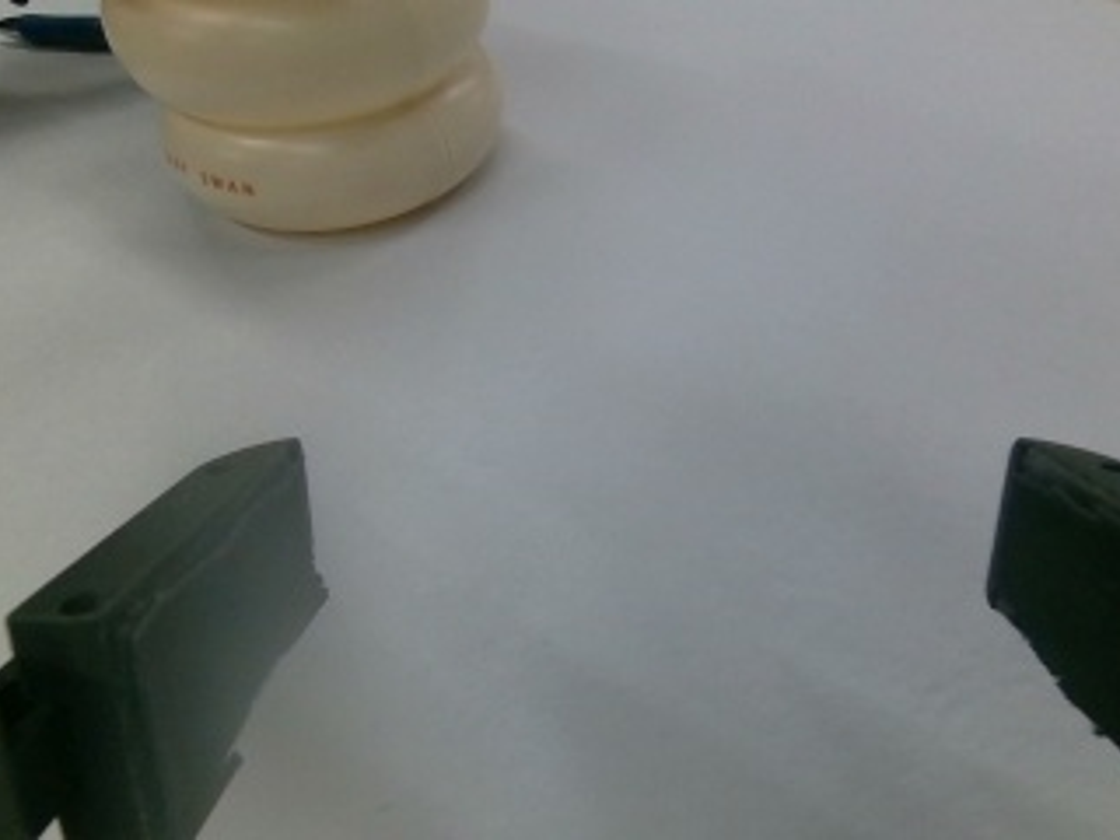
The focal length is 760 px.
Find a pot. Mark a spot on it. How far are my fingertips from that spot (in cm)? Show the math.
Where the fingertips would meet: at (643, 463), depth ≈ 11.2 cm
Pot: at (316, 106), depth ≈ 18.8 cm
Forward = object depth − fingertip depth = 18.8 − 11.2 = 7.6 cm
Right of the fingertips ≈ -7.5 cm
Down from the fingertips ≈ -8.4 cm
Distance = √(forward² + right² + down²) = √(7.6² + (-7.5)² + (-8.4)²) = 13.6 cm
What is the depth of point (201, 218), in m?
0.230
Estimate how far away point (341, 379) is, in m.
0.180
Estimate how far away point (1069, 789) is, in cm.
11.4
